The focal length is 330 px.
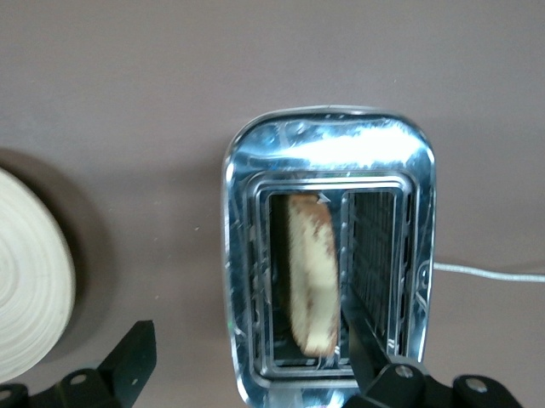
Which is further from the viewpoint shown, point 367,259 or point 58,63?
point 58,63

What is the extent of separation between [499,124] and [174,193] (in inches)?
15.97

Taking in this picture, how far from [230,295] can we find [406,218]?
0.141 metres

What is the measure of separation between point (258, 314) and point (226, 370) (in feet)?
0.860

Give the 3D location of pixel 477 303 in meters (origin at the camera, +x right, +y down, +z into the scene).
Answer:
(0.272, 0.131, 0.438)

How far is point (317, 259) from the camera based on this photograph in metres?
0.193

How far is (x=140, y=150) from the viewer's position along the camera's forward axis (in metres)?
0.401

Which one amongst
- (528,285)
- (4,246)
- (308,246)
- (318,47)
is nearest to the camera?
(308,246)

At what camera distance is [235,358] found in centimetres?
25.5

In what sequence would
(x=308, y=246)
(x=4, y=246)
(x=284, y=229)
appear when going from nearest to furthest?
(x=308, y=246)
(x=284, y=229)
(x=4, y=246)

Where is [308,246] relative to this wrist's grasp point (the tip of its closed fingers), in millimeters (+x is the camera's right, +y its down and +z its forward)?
(31, -36, 32)

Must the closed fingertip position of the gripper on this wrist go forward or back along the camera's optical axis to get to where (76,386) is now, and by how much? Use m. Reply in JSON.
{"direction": "back", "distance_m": 0.064}

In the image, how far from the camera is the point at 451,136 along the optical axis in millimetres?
398

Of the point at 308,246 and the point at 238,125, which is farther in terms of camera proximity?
the point at 238,125

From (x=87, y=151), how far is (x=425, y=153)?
14.91 inches

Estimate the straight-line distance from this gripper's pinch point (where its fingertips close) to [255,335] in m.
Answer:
0.097

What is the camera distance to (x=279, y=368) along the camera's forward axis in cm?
25.8

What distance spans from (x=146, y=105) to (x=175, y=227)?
0.152 meters

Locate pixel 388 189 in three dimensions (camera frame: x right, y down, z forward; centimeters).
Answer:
(8.0, -1.1, 23.2)

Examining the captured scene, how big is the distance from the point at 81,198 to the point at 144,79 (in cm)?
16.9

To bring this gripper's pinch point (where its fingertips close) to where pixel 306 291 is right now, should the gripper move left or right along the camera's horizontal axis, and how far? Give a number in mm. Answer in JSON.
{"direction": "right", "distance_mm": 30}

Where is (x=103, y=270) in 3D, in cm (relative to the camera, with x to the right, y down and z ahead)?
(-22.5, 8.6, 43.0)

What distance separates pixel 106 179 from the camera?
0.408m

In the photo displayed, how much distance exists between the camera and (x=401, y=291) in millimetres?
251

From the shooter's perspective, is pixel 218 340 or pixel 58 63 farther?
pixel 218 340

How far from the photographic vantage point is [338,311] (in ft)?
0.641

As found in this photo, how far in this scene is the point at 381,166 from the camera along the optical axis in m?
0.224
